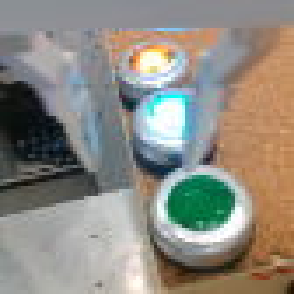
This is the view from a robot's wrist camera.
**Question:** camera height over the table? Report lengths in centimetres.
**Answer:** 23.8 cm

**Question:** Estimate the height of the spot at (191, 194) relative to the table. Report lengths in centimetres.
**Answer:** 4.0 cm

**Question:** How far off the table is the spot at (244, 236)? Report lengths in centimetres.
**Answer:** 2.8 cm

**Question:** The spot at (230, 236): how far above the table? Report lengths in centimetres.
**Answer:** 3.2 cm

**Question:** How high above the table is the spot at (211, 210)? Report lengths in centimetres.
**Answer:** 3.9 cm

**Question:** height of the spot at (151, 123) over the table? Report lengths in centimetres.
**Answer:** 4.3 cm

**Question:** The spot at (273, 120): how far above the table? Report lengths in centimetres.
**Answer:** 0.0 cm

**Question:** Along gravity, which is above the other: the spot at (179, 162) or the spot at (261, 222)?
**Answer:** The spot at (179, 162)

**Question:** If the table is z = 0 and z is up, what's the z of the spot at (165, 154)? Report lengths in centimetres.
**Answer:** 2.9 cm

